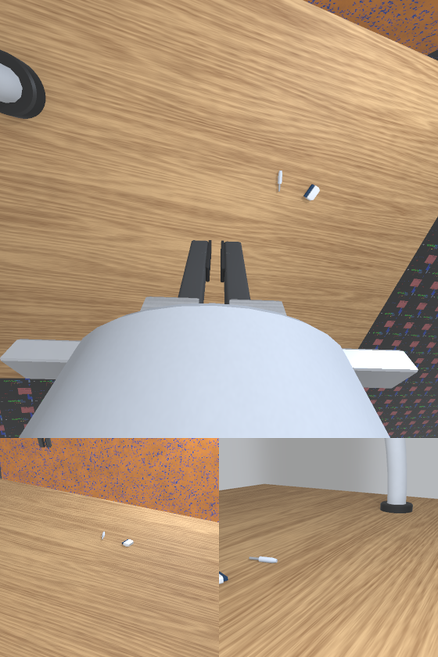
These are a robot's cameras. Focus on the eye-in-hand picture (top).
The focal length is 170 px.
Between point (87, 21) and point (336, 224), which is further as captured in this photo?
point (336, 224)

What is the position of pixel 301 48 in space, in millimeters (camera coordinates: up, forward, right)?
(318, 312, 154)

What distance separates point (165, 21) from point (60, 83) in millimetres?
207

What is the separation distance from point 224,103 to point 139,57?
0.16 meters

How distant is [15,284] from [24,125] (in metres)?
0.35

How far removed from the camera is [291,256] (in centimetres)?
44.9

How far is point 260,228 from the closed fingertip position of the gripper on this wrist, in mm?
317

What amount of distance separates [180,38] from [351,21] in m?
0.60

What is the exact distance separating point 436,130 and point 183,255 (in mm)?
668

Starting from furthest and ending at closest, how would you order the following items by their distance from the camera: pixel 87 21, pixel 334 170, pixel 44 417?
pixel 334 170
pixel 87 21
pixel 44 417

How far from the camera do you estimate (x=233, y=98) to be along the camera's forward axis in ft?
1.06

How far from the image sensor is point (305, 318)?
0.53 m

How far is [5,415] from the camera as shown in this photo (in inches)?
55.55

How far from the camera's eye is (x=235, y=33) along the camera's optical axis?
0.965 ft

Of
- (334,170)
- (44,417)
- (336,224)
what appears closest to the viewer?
(44,417)

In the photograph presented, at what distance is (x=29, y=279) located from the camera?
0.39 m

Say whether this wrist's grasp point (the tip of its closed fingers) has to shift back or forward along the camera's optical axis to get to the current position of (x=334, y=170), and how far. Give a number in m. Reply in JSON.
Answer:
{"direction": "forward", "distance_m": 0.277}

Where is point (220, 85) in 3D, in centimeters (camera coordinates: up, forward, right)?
(25.2, 31.5, 0.4)

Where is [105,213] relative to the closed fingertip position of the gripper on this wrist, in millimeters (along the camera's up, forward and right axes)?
(32, 246, -244)

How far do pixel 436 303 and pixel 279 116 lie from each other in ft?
8.49

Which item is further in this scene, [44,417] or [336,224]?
[336,224]

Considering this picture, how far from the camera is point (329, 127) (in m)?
0.36

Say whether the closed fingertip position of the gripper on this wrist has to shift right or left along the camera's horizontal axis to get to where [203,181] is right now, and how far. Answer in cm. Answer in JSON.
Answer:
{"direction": "left", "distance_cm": 3.1}

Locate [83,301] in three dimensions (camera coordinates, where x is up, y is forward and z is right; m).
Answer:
(-0.207, 0.418, -0.340)

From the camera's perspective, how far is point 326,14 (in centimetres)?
30.1

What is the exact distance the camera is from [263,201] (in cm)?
39.4
